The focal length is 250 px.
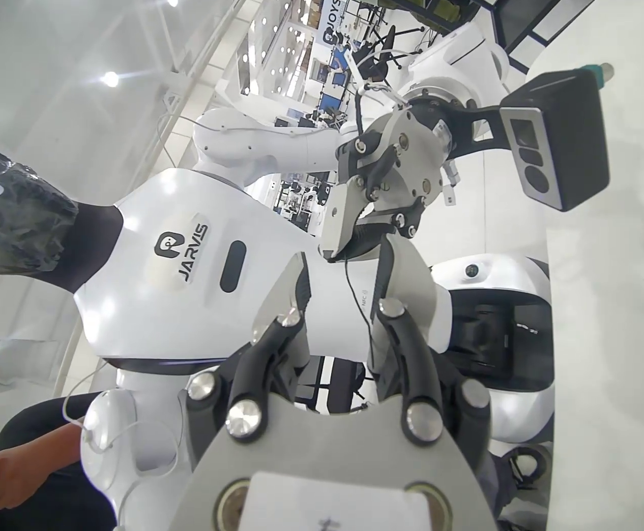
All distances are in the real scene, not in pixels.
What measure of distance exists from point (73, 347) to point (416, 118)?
4.97 meters

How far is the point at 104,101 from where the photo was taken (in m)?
2.76

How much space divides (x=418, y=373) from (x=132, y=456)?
1.347ft

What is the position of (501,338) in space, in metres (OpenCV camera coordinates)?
(0.541, 0.219, 0.704)

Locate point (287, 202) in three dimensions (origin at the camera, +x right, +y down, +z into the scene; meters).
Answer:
(-0.554, -1.085, 4.148)

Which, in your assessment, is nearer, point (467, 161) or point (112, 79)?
point (467, 161)

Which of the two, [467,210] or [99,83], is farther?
[99,83]

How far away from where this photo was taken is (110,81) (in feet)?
8.91

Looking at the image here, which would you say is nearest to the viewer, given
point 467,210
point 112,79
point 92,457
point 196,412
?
point 196,412

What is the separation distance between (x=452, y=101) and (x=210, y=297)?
0.32 meters

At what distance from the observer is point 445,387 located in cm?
7.0

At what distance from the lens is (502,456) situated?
0.78 m

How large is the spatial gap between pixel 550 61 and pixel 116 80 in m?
4.38

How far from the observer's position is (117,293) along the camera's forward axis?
29.0 centimetres

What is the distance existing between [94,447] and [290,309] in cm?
39.5

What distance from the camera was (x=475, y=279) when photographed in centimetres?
76.0

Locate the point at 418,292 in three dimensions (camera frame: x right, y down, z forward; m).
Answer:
(0.040, 0.011, 0.097)

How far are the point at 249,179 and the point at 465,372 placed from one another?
2.796 ft

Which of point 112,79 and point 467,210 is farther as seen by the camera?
point 112,79

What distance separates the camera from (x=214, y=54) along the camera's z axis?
160.70 inches

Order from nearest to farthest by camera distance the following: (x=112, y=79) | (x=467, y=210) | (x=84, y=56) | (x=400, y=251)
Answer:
(x=400, y=251) < (x=467, y=210) < (x=84, y=56) < (x=112, y=79)

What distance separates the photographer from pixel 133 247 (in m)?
0.29

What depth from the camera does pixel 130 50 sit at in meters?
2.79
